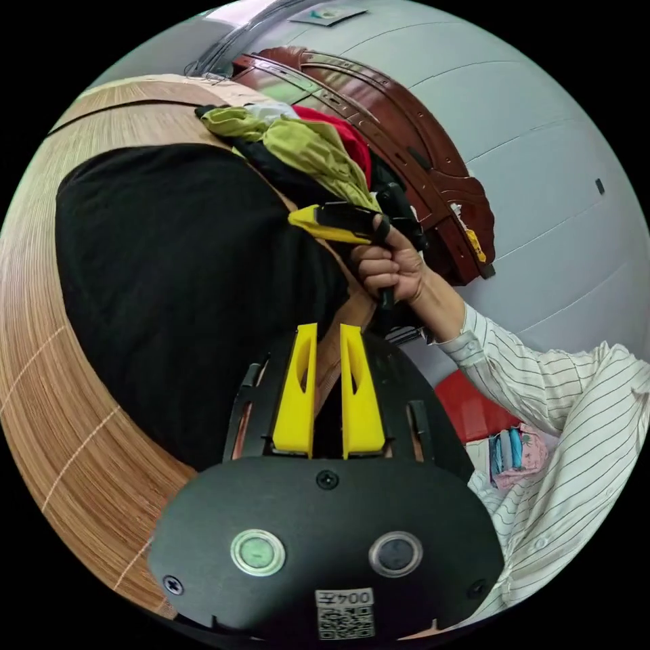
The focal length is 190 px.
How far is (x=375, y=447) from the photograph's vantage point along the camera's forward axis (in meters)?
0.061

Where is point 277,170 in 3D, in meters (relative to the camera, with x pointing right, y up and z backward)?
(-0.105, 0.332, -0.307)

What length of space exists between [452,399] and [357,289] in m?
1.505

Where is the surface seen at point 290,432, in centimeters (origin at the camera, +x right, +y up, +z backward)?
(-1.4, -3.7, -6.4)

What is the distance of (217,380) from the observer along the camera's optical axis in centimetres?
11.4

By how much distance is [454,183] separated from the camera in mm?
733

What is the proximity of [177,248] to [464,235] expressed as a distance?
116.6 cm

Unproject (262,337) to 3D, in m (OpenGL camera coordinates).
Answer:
(-0.054, -0.005, -0.153)

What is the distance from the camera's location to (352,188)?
374 millimetres

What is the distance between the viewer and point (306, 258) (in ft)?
0.688

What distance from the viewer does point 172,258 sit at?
120mm

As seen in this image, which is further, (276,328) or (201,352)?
(276,328)

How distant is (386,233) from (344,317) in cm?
13.4

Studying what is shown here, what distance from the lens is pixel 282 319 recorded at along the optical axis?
17.1 cm

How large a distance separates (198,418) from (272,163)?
458mm

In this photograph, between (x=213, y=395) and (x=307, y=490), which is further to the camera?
(x=213, y=395)

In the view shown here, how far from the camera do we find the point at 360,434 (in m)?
0.065

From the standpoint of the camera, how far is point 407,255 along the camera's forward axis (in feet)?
0.767

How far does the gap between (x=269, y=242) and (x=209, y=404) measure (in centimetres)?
16.3

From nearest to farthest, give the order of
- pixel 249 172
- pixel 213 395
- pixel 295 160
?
pixel 213 395 → pixel 249 172 → pixel 295 160

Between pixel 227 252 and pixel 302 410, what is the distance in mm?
149

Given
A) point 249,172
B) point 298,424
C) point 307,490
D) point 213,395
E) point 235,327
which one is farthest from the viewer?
point 249,172

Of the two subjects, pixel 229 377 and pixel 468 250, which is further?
pixel 468 250
